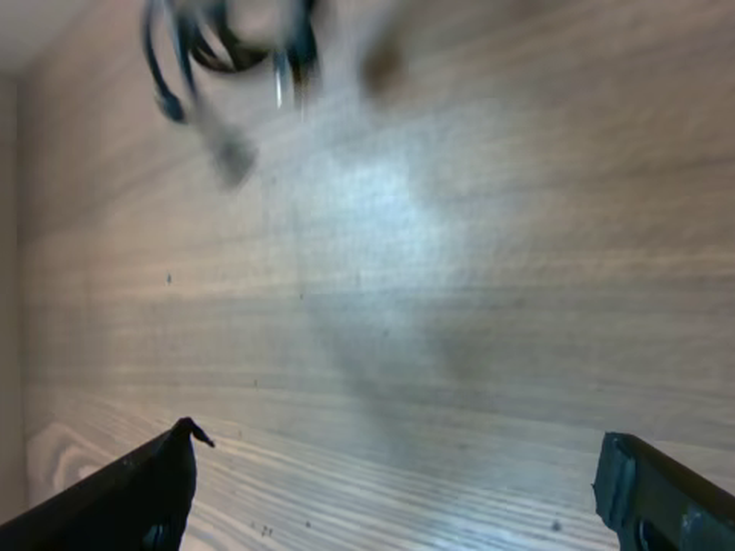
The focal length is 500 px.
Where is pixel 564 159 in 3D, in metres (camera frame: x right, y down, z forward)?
(0.109, -0.064, 0.267)

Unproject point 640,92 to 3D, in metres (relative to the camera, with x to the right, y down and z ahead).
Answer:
(0.139, -0.093, 0.241)

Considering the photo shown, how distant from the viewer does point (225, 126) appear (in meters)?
0.471

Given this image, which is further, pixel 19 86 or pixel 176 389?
pixel 19 86

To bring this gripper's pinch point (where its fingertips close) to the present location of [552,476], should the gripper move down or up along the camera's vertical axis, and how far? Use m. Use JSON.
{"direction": "down", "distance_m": 0.079}

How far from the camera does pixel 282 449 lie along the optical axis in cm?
42.2

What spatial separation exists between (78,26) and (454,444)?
0.722 m

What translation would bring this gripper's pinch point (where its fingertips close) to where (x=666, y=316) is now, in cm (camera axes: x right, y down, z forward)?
(14.1, -1.5, 14.0)

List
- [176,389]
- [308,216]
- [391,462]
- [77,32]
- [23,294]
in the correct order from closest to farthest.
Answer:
1. [391,462]
2. [308,216]
3. [176,389]
4. [77,32]
5. [23,294]

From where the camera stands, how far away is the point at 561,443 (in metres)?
0.269

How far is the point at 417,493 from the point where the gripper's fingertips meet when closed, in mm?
265

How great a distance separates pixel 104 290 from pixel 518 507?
1.819 feet

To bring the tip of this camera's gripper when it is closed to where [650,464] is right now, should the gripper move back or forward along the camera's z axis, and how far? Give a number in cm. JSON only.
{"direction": "back", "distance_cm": 1.9}

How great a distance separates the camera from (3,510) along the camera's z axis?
808 millimetres

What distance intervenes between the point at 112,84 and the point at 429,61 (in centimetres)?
46.8

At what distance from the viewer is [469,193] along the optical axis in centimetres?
30.6

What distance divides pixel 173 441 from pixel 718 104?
261 mm

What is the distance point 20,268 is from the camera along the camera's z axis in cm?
83.2

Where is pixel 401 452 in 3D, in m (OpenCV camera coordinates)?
(0.025, 0.122, 0.341)

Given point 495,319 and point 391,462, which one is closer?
point 495,319

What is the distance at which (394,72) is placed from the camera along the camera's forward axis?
1.125 feet

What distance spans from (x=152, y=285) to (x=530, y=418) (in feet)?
1.437

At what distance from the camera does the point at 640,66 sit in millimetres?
241

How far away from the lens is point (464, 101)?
1.007ft

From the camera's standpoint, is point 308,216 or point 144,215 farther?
point 144,215

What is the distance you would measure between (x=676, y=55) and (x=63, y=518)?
0.287 m

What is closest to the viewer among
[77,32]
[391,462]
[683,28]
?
[683,28]
